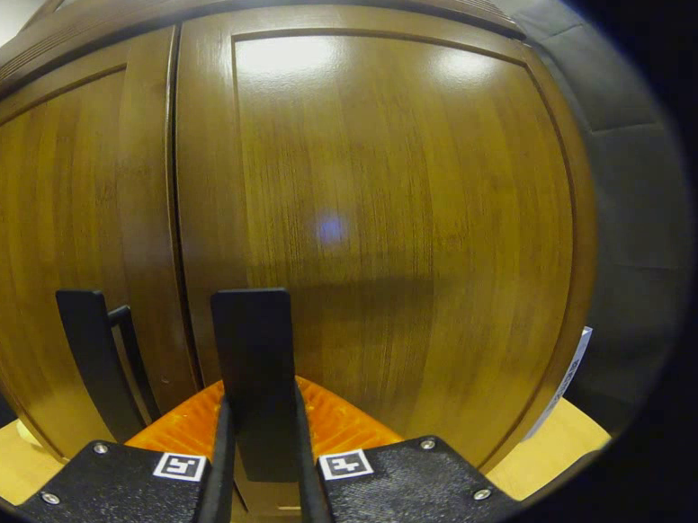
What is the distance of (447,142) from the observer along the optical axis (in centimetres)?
15.0

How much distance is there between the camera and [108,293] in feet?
0.386

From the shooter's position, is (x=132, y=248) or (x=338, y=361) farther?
(x=338, y=361)

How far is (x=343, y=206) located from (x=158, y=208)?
0.093m

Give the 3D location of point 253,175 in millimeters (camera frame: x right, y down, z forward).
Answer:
(-45, -48, 129)

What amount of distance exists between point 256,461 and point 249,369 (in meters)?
0.063

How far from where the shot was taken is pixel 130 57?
0.315 feet

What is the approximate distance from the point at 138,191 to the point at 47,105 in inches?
4.97

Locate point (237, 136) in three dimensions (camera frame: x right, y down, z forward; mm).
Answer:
(-52, -71, 123)

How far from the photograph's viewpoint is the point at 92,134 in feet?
0.329

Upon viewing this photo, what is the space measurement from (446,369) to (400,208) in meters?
0.119

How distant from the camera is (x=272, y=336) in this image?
0.351 feet

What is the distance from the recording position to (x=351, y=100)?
0.442ft

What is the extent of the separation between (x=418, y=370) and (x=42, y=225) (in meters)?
0.259

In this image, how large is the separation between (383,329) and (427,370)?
0.050 metres

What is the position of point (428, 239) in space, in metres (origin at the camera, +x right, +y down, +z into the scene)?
(0.044, -0.013, 0.153)

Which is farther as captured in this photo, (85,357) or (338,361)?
(338,361)

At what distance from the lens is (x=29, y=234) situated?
97 millimetres

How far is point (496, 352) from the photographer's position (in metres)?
0.180

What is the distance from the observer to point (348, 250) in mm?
144
